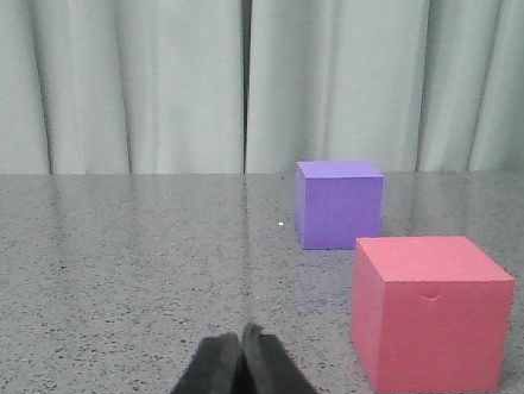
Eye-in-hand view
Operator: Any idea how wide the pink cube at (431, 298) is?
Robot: approximately 7.9 centimeters
